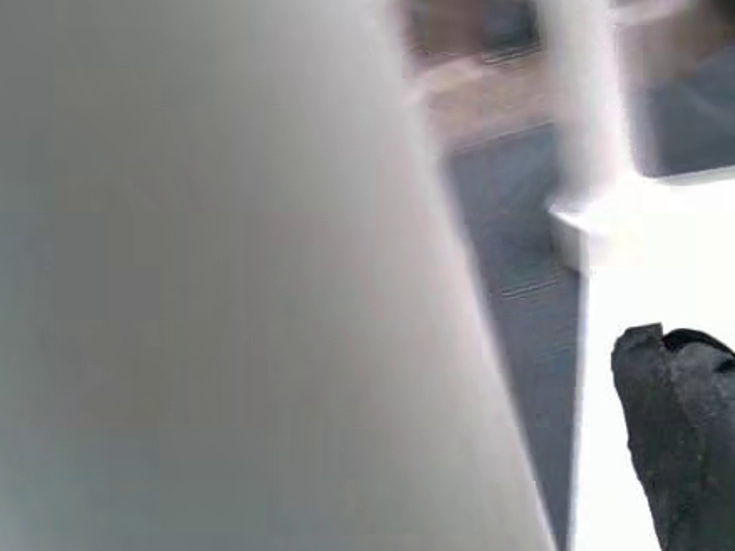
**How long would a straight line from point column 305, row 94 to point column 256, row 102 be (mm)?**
3 mm

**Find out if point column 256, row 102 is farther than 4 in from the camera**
no

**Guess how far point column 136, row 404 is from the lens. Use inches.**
2.0 in

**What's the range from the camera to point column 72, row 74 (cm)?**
4.3 cm

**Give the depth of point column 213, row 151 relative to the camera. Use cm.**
4.6 cm

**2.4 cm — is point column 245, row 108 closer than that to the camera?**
no

